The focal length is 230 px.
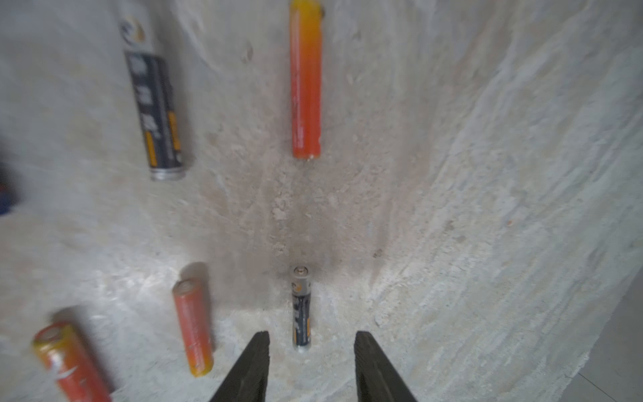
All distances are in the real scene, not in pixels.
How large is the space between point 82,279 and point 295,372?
10.8 centimetres

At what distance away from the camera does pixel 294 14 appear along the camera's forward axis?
0.067 m

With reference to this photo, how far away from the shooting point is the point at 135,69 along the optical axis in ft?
0.202

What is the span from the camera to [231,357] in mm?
114

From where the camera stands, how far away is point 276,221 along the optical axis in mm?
96

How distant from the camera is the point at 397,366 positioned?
0.153m

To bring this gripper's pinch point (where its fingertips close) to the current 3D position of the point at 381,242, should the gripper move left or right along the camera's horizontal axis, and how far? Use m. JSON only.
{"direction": "right", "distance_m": 0.034}

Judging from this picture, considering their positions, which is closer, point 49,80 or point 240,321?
point 49,80

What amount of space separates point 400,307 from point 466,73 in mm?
115

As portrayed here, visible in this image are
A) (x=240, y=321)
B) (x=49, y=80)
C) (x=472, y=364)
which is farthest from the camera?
(x=472, y=364)

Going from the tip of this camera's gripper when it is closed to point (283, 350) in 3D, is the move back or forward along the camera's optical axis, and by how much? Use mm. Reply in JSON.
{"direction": "forward", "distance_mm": 26}

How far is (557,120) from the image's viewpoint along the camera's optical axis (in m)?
0.116

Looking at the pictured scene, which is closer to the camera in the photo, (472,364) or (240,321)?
(240,321)

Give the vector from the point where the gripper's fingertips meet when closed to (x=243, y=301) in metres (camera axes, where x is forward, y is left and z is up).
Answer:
(0.010, 0.032, 0.012)

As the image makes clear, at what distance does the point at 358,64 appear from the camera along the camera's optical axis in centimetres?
8.3

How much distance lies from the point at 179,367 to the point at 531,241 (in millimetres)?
215

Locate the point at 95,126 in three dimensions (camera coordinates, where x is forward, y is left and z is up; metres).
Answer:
(0.070, 0.067, 0.025)

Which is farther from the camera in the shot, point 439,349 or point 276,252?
point 439,349

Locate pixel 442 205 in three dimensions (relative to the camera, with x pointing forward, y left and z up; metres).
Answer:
(0.117, -0.068, 0.003)

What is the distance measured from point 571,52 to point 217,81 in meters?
0.157

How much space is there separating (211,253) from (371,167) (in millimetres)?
76

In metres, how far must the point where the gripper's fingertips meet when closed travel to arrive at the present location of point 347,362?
0.059

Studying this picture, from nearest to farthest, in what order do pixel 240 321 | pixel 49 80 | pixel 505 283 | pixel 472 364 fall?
pixel 49 80, pixel 240 321, pixel 505 283, pixel 472 364

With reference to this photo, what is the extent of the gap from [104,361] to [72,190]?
72 millimetres

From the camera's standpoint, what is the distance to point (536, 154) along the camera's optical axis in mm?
121

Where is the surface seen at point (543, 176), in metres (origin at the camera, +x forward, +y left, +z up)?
(0.128, -0.132, 0.019)

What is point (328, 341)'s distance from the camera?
128 mm
